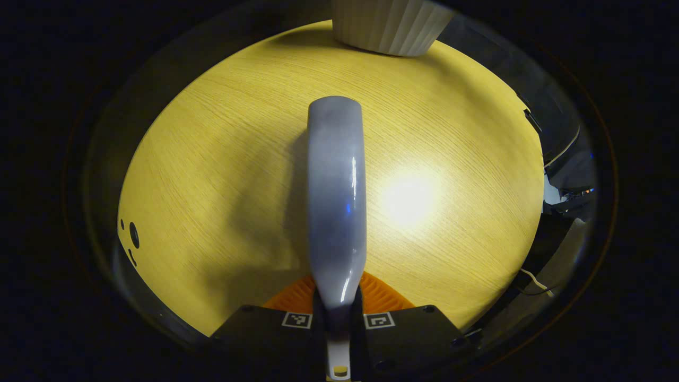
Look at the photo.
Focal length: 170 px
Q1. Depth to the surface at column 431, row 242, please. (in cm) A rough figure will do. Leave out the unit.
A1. 12

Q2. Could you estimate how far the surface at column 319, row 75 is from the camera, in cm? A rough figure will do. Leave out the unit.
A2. 13

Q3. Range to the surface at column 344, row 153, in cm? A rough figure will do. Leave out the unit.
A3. 9

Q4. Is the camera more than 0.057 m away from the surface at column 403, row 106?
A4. Yep

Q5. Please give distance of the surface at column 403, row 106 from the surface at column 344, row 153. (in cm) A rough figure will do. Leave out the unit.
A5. 10

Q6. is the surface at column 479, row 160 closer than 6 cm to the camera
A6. Nope

